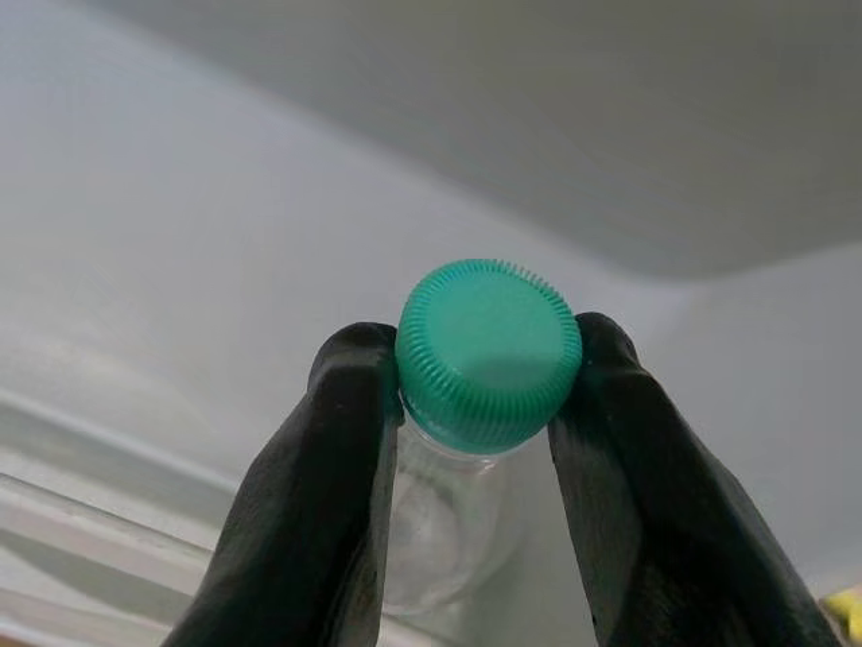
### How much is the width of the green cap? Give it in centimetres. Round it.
3 centimetres

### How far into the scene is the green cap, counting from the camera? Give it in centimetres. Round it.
8 centimetres

